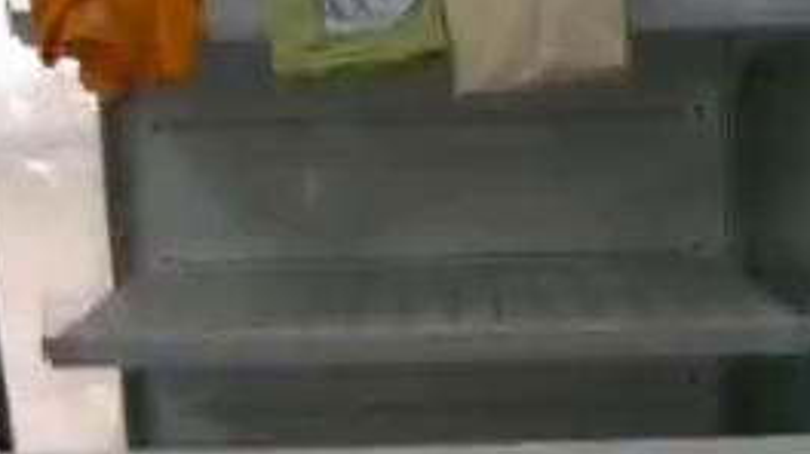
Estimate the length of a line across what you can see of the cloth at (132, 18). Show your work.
True span ≈ 18.0 cm
Endpoints: (35, 18), (200, 18)
Span in pixels = 200 - 35 = 165 px
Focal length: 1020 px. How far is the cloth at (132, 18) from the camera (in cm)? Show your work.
Distance from the camera = focal length * true span / span in pixels = 1020 * 18.0 / 165 = 111.3 cm
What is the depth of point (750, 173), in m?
1.452
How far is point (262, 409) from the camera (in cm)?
157.6
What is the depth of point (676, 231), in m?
1.516
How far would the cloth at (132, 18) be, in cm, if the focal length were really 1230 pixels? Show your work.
Distance from the camera = focal length * true span / span in pixels = 1230 * 18.0 / 165 = 134.2 cm
